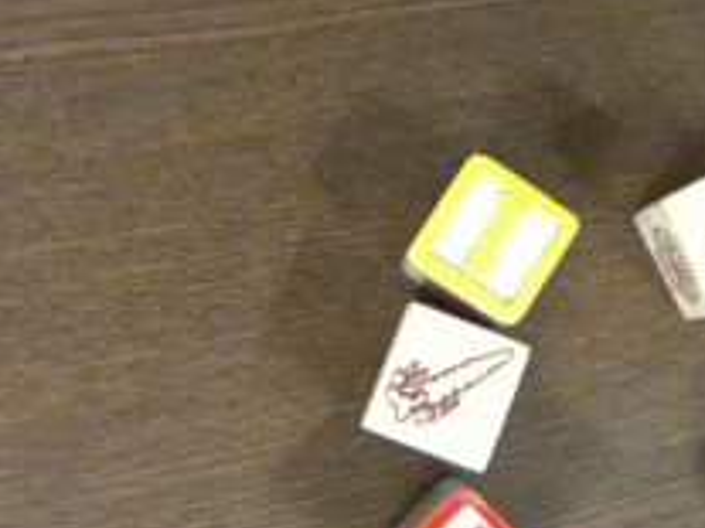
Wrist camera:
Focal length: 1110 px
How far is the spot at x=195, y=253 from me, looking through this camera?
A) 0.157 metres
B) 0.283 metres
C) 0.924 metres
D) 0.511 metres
B)
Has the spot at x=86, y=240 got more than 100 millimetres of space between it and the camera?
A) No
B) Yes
B)
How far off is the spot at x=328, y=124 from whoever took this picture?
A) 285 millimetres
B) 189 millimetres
A)
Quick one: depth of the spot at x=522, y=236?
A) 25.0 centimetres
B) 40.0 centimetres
A)
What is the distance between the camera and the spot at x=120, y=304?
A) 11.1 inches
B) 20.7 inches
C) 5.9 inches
A)
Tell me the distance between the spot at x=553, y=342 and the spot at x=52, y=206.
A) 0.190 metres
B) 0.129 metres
B)
